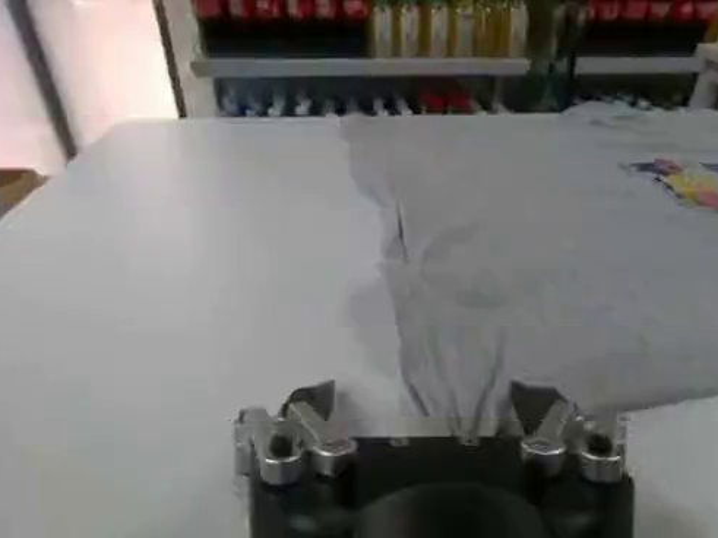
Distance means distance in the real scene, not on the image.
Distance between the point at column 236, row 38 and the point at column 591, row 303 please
Approx. 1.245 m
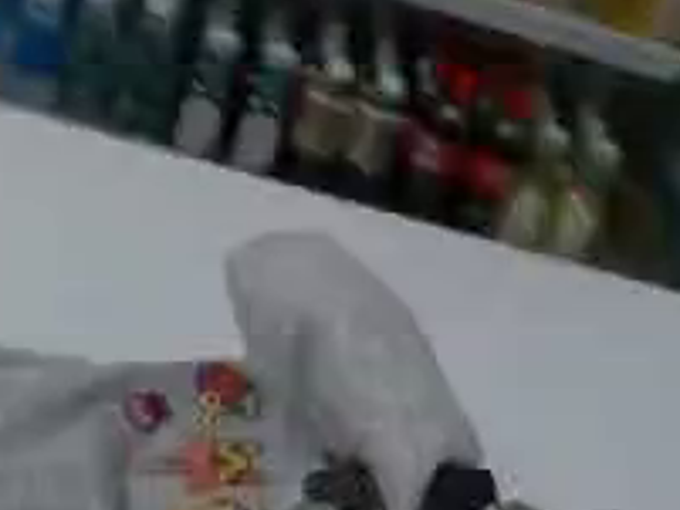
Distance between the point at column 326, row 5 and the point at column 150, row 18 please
Approx. 0.296 m
